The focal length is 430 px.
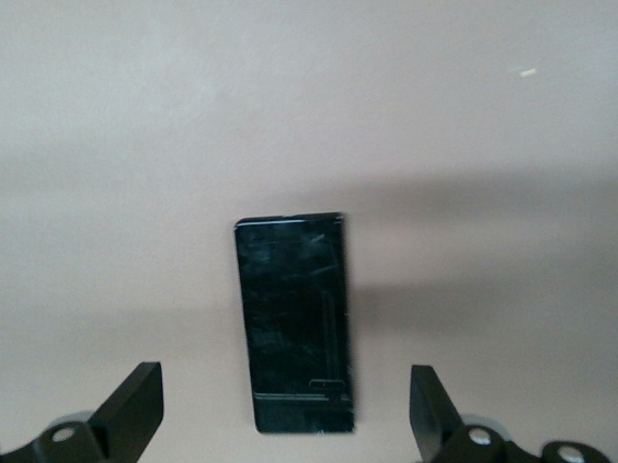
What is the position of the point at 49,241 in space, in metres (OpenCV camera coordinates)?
(-0.183, 0.007, 0.302)

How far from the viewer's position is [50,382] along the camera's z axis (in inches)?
12.93

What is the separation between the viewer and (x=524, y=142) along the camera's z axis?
26.1cm

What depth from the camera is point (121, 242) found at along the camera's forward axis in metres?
0.30

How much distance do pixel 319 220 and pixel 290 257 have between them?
0.03 metres

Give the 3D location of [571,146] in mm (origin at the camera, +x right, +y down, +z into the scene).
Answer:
(165, -54, 259)

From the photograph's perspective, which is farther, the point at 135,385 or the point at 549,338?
the point at 549,338

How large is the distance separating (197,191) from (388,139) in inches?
5.12

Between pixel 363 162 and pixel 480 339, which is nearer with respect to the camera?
pixel 363 162

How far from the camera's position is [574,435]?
30.4 centimetres

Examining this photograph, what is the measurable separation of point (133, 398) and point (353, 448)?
0.24 metres

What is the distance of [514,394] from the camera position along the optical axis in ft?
0.98

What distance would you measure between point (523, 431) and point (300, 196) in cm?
23.5

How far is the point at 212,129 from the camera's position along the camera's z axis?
27.5 centimetres

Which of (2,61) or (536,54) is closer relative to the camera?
(536,54)

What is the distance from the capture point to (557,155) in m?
0.26

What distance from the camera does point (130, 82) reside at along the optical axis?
10.74 inches
